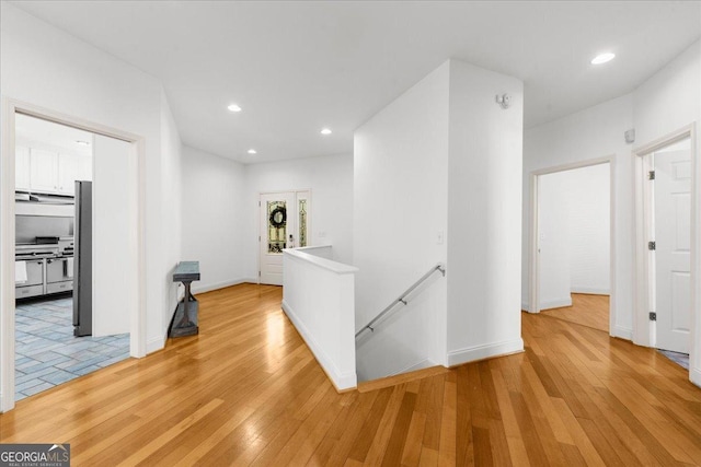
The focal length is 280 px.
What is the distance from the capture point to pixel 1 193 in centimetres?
199

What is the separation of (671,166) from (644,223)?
0.64m

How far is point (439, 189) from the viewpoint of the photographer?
2781 mm

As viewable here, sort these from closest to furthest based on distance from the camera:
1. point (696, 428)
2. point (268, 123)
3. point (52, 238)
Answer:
point (696, 428), point (268, 123), point (52, 238)

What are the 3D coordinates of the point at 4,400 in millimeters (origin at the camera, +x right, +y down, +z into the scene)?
(-2421, 1174, 1984)

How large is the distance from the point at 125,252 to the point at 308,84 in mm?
3053

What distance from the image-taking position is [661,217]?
121 inches

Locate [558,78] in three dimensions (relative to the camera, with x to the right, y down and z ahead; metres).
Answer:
(2.18, -1.63, 2.97)

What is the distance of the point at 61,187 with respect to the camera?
5.52 metres

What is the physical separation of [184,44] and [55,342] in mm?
3550

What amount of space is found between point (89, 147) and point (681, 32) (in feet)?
27.5

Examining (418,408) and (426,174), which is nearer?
(418,408)

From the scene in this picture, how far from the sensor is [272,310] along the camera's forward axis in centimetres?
465

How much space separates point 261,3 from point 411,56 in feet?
4.43

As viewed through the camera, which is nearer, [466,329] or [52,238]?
[466,329]

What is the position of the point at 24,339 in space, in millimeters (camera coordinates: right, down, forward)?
(-3765, 1228, 3273)

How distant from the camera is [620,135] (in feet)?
11.2

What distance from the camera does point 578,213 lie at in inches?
235

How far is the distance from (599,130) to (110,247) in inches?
248

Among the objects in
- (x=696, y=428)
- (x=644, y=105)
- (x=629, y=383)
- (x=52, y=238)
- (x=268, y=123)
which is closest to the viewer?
(x=696, y=428)

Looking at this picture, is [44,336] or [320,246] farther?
[320,246]

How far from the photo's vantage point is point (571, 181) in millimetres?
5926

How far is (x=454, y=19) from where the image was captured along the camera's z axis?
7.04 feet
